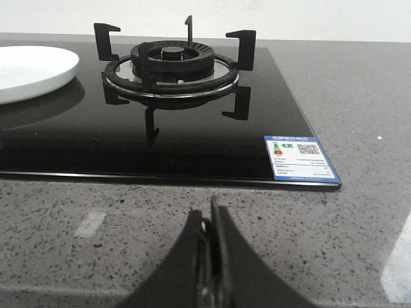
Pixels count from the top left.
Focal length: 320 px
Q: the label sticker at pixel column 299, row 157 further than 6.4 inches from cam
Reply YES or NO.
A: YES
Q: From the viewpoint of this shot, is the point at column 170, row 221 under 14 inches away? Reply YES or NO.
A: YES
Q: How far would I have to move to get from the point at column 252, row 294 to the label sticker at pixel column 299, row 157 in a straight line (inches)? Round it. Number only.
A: 8
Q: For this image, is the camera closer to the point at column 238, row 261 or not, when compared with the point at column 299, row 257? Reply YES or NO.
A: YES
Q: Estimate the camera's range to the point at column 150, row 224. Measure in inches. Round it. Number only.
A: 8
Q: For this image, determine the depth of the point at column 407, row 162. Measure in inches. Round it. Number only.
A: 11
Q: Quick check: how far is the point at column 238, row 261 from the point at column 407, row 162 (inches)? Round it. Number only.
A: 10
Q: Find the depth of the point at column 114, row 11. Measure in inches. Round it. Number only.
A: 26
